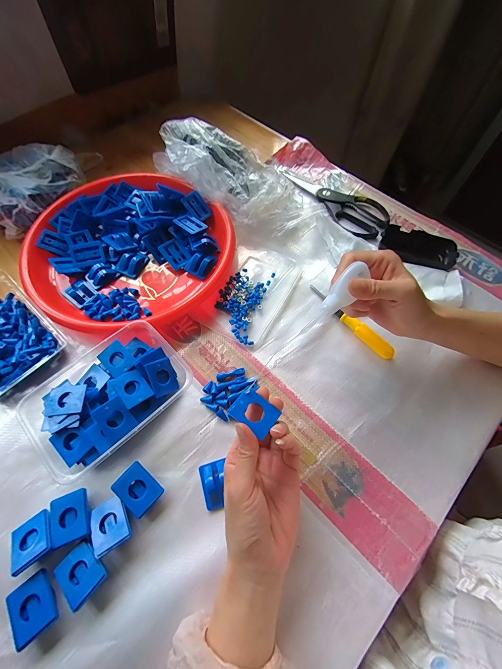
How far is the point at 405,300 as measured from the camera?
0.28 m

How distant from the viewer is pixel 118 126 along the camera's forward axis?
2.046 feet

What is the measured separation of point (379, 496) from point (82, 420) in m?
0.33

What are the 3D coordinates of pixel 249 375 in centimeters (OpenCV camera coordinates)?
(-0.2, 5.3, 36.6)

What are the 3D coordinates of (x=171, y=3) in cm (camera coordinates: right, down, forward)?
(-15.2, -63.5, 54.8)

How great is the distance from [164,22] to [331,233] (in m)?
0.56

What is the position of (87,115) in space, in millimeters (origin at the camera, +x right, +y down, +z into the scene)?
(-333, -445, 580)

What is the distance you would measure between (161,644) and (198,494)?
0.379ft

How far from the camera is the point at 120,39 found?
545mm

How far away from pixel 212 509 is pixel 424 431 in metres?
0.26

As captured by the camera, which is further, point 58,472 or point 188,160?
point 188,160

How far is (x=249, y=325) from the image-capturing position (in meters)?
0.39

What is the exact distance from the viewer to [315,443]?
329 mm

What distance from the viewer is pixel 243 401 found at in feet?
0.87

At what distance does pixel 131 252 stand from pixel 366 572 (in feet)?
1.62

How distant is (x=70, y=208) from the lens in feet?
1.49

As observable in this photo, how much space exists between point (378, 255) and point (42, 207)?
1.669 ft

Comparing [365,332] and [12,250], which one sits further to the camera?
[12,250]

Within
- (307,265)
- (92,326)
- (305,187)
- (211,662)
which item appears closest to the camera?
(211,662)

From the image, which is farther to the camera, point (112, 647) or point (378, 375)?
point (378, 375)

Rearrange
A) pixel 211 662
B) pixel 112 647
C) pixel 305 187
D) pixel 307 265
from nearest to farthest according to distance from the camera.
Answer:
1. pixel 211 662
2. pixel 112 647
3. pixel 307 265
4. pixel 305 187

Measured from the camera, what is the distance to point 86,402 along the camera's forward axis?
321mm

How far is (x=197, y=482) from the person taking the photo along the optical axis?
0.31m
